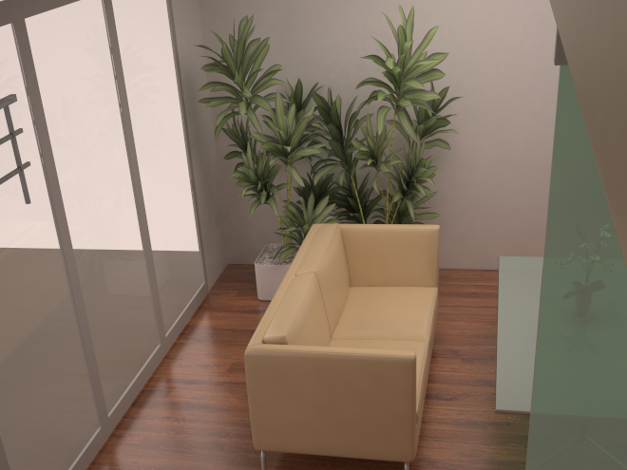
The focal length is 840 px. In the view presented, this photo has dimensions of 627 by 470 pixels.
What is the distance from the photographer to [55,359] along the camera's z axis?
4.29 meters

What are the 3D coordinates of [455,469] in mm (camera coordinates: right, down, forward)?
(771, 1265, 4468)

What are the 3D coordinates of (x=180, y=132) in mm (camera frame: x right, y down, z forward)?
(-959, -728, 6121)

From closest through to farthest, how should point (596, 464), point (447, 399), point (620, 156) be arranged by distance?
point (620, 156) < point (596, 464) < point (447, 399)

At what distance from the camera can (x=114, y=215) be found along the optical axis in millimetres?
5027

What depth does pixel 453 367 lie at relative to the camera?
546cm

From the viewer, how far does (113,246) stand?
5010 mm

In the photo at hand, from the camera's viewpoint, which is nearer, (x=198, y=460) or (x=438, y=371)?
(x=198, y=460)

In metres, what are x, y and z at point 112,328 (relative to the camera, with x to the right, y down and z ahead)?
(-1.21, 0.56, 4.98)

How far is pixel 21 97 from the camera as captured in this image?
403 cm

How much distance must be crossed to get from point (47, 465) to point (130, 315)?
1288 millimetres

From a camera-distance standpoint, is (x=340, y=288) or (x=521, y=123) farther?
(x=521, y=123)

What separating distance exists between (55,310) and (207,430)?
1228 millimetres

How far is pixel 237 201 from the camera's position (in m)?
7.06

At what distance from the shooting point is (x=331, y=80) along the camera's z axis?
6551 mm

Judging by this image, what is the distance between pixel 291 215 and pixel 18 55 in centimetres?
268

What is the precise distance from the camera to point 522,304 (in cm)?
502

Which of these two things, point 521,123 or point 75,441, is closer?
point 75,441

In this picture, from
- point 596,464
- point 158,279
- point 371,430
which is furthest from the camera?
point 158,279

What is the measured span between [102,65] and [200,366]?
2.05 m

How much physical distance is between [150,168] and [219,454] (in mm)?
1983

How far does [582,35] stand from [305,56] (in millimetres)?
5689

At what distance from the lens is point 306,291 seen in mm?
4719
